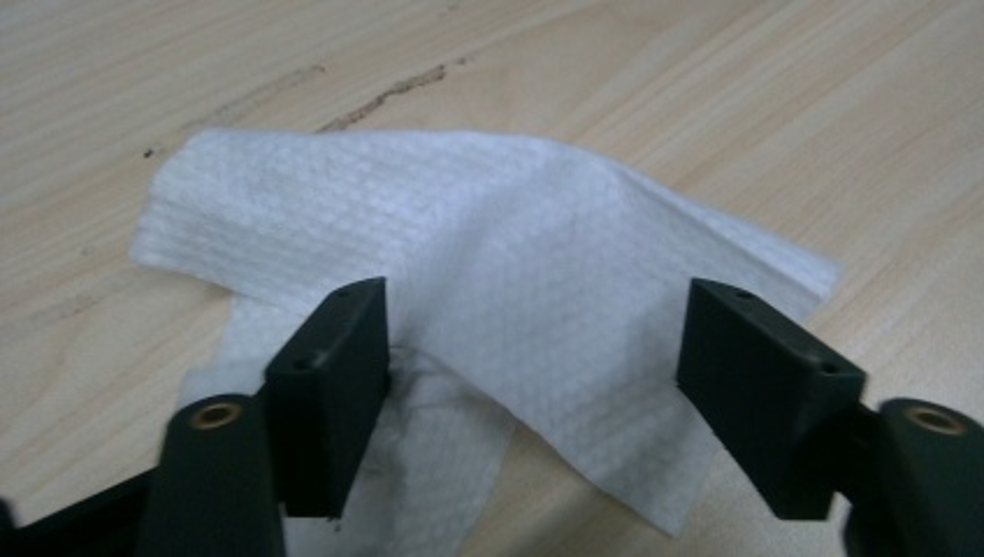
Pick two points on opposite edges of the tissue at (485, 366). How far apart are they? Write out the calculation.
Physical size ≈ 8.1 cm
Endpoints: (485, 135), (485, 504)
Size in the image = 504 - 135 = 369 px
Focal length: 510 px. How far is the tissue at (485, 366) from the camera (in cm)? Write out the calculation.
Distance = focal length × physical size / size in the image = 510 × 8.1 / 369 = 11.2 cm
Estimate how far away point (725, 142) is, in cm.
14.0
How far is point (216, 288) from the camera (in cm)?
12.4
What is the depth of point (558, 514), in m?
0.10
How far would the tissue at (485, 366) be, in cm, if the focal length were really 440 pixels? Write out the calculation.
Distance = focal length × physical size / size in the image = 440 × 8.1 / 369 = 9.7 cm
